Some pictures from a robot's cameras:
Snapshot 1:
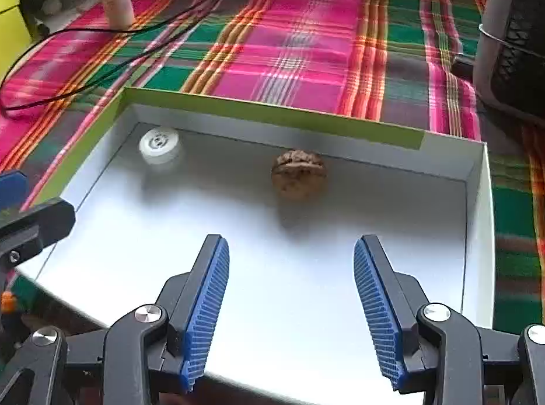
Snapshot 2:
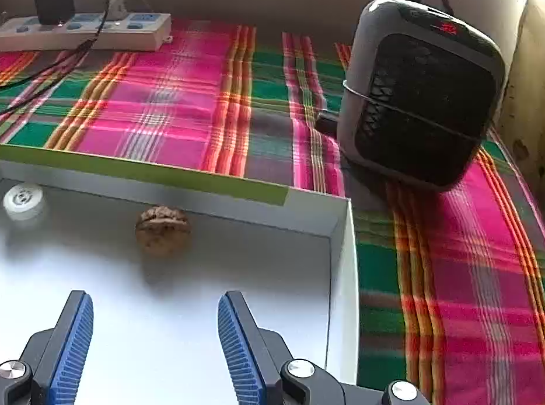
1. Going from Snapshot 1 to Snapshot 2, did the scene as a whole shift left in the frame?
yes
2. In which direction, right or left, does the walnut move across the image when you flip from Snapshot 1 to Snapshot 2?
left
